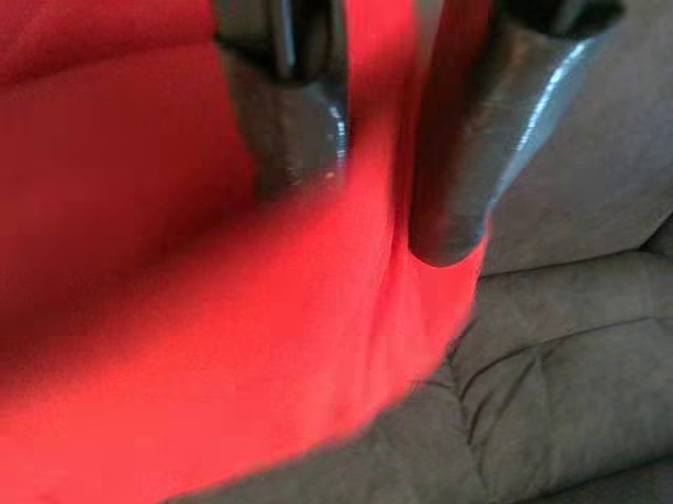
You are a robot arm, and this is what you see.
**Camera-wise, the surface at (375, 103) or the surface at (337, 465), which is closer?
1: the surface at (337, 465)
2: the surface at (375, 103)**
2

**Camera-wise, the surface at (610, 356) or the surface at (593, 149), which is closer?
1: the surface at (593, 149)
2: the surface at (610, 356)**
1

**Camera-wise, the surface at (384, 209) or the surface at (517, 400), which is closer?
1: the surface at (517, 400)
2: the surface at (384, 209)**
2

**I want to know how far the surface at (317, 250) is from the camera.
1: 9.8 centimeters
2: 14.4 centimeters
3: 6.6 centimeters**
3

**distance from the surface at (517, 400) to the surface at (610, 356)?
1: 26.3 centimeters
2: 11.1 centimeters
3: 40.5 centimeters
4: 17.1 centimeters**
4

